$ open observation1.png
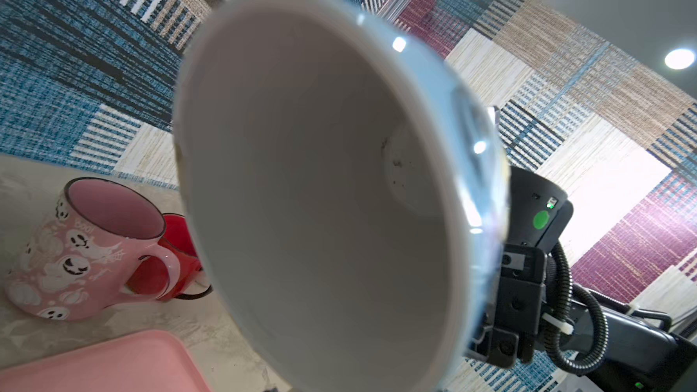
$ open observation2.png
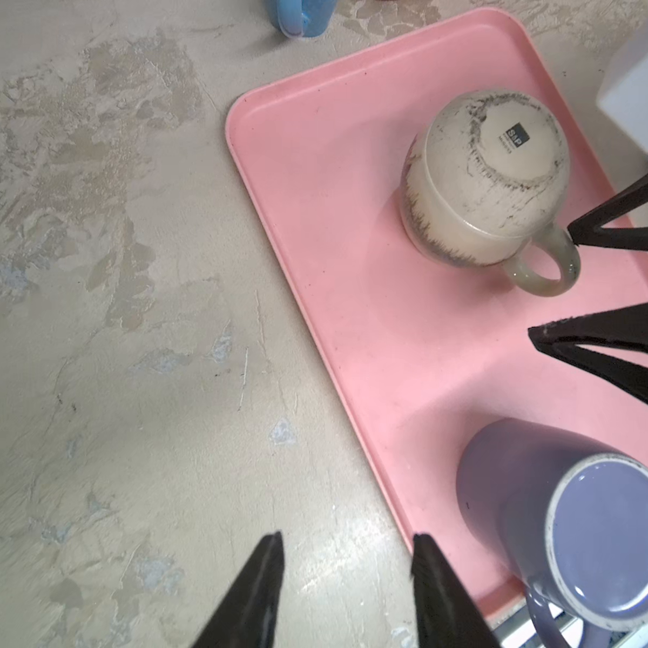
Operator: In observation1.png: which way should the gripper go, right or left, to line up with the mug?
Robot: Left.
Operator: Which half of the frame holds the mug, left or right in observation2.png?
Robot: Right.
